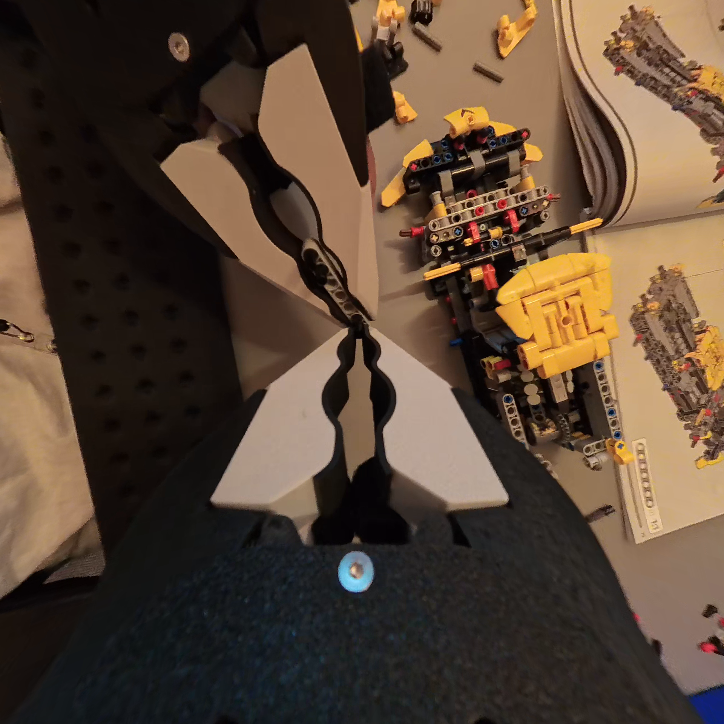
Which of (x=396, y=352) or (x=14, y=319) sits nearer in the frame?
(x=396, y=352)

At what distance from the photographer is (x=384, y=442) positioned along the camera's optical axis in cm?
7.7

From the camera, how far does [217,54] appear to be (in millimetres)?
93

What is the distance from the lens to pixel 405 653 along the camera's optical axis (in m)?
0.04

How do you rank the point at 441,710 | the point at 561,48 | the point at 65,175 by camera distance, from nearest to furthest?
the point at 441,710 → the point at 65,175 → the point at 561,48

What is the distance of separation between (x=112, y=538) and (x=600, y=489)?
0.36m

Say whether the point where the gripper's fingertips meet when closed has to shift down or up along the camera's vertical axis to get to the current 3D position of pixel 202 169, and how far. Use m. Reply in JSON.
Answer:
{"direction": "up", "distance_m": 0.054}

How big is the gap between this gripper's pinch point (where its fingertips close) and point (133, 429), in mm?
156

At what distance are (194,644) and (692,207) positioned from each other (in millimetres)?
346

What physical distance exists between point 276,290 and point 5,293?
6.50 inches

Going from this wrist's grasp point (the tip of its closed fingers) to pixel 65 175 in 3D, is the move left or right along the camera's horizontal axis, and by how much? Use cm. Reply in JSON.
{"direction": "left", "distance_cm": 17.0}

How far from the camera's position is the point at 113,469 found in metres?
0.19

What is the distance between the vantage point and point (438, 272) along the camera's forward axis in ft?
0.61

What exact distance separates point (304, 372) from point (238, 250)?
6.5 cm

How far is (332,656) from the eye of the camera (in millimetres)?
41

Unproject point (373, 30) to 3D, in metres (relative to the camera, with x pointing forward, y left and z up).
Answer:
(0.204, -0.008, 0.223)

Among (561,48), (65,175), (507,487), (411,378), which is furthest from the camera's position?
(561,48)

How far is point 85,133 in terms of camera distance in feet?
0.57

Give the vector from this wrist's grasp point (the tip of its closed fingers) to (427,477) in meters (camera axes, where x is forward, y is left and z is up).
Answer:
(-0.084, -0.016, -0.041)

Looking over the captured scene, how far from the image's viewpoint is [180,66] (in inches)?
3.52

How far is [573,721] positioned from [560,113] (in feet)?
1.06

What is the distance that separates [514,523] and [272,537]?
47 mm

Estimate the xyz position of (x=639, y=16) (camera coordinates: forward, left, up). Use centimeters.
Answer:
(22.7, -20.8, 25.9)

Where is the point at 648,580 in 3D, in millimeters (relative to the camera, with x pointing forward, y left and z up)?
(257, -243, -185)

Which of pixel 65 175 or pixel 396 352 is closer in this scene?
pixel 396 352

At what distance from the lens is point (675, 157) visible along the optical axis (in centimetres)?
19.9

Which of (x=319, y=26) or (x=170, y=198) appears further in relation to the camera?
(x=170, y=198)
